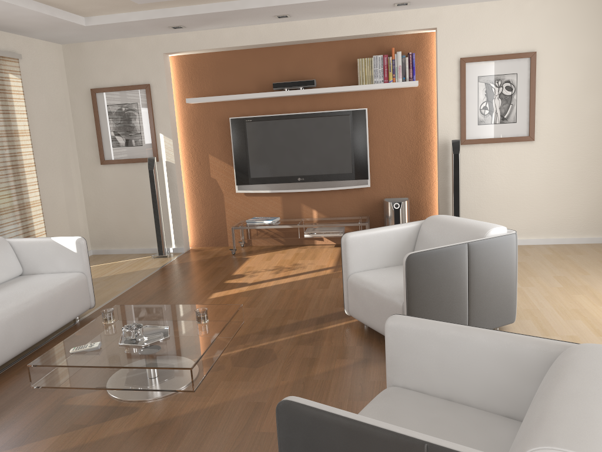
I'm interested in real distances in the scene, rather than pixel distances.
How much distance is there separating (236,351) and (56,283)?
4.99 ft

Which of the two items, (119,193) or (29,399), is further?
(119,193)

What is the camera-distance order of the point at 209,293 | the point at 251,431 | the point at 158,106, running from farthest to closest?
the point at 158,106 > the point at 209,293 > the point at 251,431

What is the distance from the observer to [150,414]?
8.88 feet

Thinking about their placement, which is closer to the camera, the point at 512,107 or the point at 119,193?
the point at 512,107

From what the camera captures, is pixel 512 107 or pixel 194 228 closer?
pixel 512 107

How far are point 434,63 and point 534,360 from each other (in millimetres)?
4529

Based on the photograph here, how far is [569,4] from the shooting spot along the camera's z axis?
511 cm

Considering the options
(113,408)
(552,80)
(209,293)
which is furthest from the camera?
(552,80)

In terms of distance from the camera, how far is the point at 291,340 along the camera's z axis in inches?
139

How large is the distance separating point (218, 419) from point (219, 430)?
100mm

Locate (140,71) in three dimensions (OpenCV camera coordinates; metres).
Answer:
(-1.84, -1.76, 5.96)

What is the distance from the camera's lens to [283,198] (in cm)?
624

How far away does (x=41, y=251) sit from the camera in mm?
4217

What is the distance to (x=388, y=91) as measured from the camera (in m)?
5.79

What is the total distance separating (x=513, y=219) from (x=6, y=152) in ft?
17.2

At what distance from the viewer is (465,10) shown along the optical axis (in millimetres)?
5275

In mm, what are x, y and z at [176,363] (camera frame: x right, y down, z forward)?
(-623, 684, 2598)

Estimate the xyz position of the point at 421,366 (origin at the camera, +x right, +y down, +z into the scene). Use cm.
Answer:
(47, 54, 201)

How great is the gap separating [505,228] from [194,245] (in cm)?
415

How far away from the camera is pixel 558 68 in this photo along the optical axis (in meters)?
5.24

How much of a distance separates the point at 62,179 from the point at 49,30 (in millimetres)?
1620

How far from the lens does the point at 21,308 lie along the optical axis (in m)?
3.45
